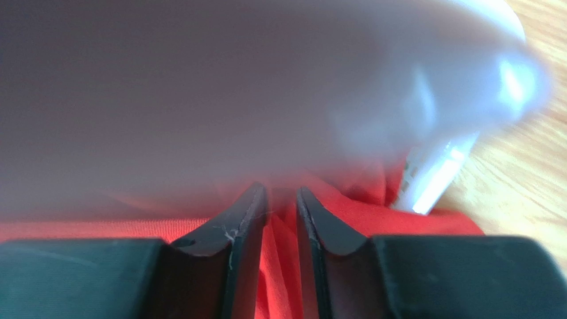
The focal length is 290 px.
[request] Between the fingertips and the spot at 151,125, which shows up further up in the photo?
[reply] The spot at 151,125.
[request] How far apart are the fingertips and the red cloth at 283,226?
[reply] 19 mm.
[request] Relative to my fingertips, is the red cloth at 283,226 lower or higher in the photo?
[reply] Lower.
